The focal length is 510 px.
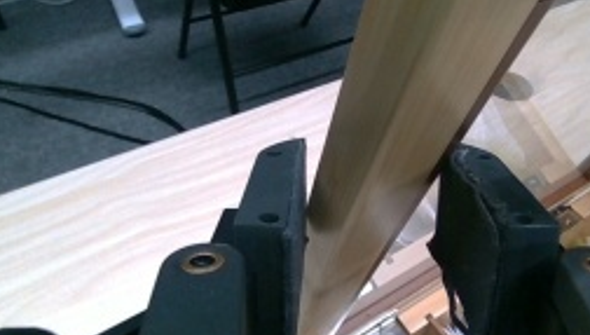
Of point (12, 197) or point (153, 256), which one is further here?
point (12, 197)

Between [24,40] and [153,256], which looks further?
[24,40]

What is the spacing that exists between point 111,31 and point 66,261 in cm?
147.0

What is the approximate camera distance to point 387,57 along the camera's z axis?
0.071 m

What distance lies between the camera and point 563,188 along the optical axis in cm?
29.1

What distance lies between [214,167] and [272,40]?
4.256 feet

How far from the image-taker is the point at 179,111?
1415mm

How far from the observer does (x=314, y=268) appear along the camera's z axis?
125 millimetres

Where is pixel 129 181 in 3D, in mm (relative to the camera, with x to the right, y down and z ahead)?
(-127, 11, 404)

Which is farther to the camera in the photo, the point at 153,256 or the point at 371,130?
the point at 153,256

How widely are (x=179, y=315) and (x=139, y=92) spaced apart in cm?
147.8

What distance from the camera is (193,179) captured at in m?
0.405

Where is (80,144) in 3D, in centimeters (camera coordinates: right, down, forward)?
(-53.5, -6.0, 131.7)

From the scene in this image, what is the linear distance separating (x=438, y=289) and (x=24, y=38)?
1.708m

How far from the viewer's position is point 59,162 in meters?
1.275

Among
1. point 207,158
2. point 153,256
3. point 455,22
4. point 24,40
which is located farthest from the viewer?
point 24,40

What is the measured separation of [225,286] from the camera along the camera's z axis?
0.220ft

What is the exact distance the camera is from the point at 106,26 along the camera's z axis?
168.1 cm

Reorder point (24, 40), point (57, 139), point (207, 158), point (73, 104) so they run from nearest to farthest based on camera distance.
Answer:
point (207, 158) < point (57, 139) < point (73, 104) < point (24, 40)

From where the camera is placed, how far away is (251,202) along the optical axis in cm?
8.5

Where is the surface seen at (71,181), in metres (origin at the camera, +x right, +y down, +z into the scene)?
(-0.170, 0.011, 0.403)

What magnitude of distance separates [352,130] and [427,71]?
19 millimetres

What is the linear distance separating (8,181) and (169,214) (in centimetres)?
102.3
